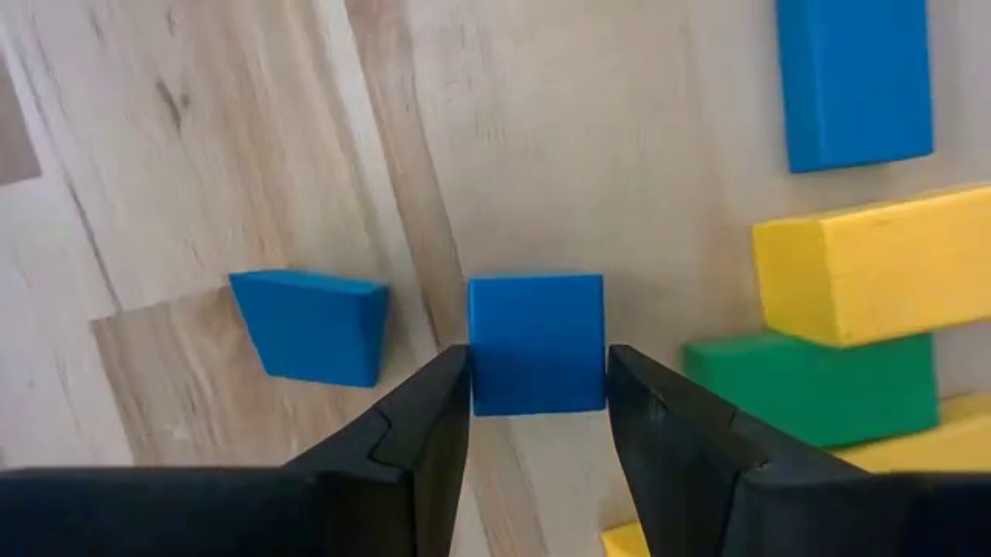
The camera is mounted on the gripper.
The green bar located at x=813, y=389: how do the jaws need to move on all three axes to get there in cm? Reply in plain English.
6.9 centimetres to the right, 1.2 centimetres down and 1.2 centimetres forward in the hand's frame.
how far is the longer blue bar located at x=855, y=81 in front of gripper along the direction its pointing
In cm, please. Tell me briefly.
Around 4.1 centimetres to go.
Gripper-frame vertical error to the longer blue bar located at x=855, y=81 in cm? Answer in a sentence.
I'd say 6.1 centimetres up.
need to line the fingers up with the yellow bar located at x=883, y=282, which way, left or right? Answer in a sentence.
I'm going with right.
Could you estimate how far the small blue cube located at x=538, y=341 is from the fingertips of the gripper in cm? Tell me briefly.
Roughly 0.7 centimetres.
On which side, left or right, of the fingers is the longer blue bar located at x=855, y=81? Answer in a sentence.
The answer is right.
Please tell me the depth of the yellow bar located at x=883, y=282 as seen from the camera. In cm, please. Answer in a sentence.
The depth is 11.2 centimetres.
